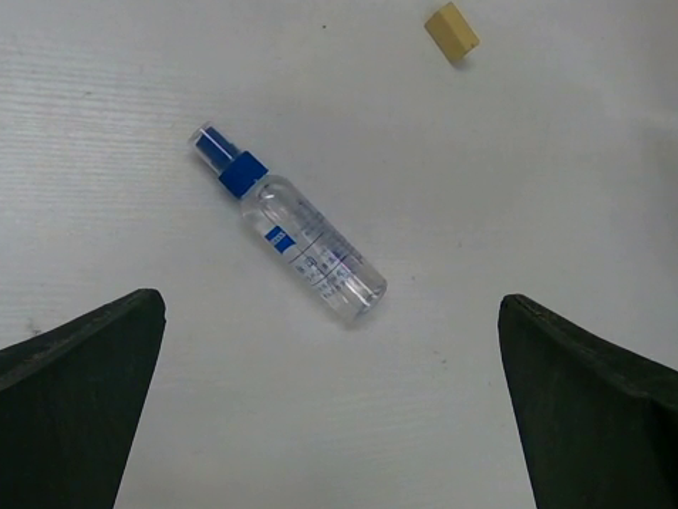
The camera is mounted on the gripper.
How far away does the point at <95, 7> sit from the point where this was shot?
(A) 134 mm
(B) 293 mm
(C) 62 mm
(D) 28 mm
B
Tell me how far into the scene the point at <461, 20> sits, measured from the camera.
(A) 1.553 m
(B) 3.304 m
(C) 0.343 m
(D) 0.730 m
C
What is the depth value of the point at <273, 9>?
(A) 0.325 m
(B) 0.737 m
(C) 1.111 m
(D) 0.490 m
A
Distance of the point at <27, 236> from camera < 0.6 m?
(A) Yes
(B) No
A
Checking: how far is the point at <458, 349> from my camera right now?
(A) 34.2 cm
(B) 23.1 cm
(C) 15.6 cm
A
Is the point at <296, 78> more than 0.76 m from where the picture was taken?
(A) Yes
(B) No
B
